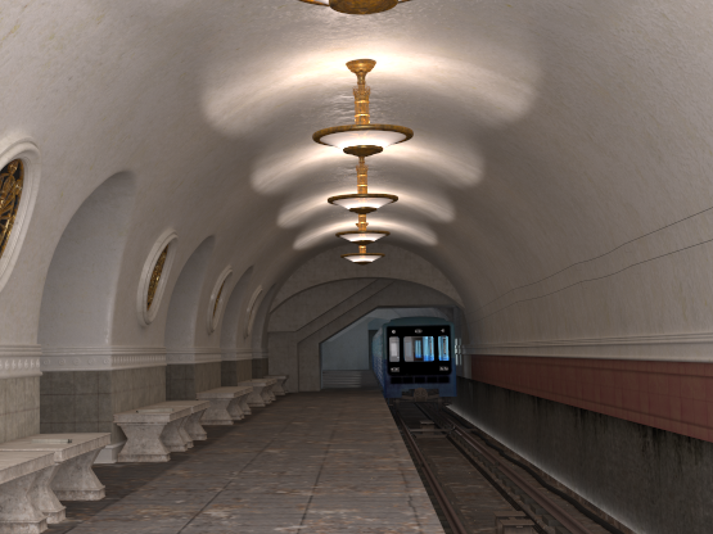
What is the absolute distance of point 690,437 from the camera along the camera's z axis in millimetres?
10893

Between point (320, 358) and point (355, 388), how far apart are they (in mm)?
1403

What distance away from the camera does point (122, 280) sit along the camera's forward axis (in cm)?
1214

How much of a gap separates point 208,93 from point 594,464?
7859 mm

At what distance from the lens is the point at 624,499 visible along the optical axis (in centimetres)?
1368

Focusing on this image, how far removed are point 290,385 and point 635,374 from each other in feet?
66.0

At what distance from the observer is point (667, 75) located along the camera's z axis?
8.33 m

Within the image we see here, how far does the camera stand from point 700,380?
1017cm

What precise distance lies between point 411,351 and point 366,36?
79.6 ft

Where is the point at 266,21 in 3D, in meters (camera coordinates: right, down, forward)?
(-0.75, -2.05, 9.43)

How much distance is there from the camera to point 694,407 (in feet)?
34.1

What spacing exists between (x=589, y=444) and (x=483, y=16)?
26.3 ft

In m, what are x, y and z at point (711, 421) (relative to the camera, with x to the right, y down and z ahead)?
(2.99, 1.31, 9.90)

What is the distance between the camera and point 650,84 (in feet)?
28.6

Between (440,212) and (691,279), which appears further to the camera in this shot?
(440,212)

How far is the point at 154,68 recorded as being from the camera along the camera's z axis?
355 inches

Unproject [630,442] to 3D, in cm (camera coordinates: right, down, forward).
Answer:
(312, 201, 1333)

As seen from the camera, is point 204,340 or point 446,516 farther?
point 204,340

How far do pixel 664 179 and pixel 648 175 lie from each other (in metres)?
0.36

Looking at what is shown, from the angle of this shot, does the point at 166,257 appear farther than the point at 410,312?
No

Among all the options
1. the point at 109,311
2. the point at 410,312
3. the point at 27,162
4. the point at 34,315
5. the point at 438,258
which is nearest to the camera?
the point at 27,162

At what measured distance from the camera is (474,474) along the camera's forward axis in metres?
20.8

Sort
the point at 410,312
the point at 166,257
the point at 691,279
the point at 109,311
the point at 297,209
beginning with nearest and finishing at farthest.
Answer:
the point at 691,279 < the point at 109,311 < the point at 166,257 < the point at 297,209 < the point at 410,312
